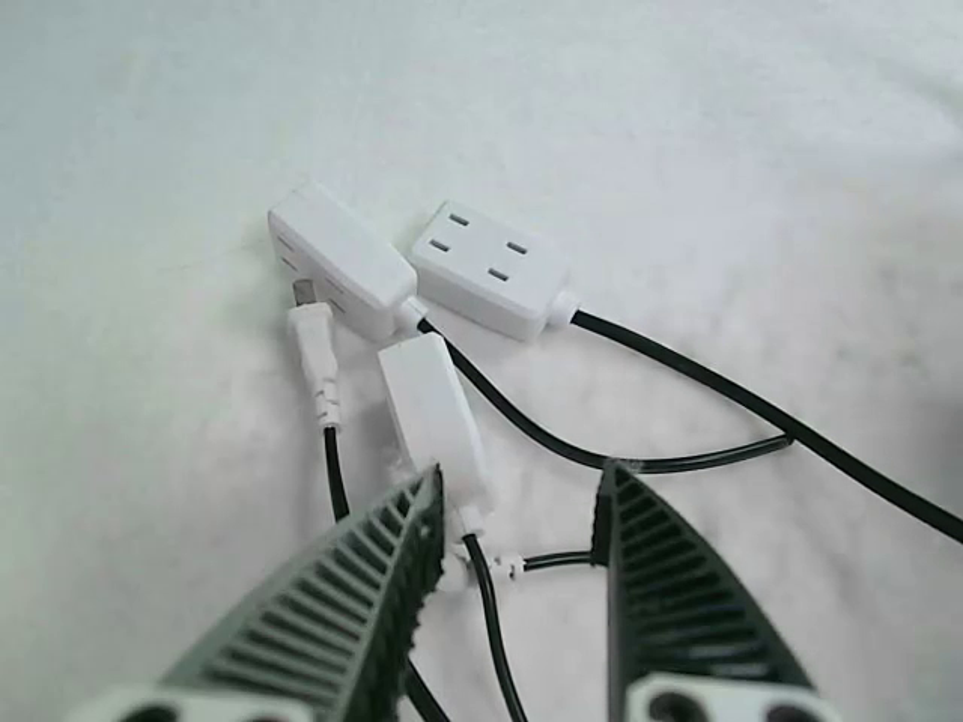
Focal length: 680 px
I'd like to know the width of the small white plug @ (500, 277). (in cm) about 2.9 cm
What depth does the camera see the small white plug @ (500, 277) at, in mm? about 191 mm
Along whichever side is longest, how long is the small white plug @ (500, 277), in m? about 0.049 m
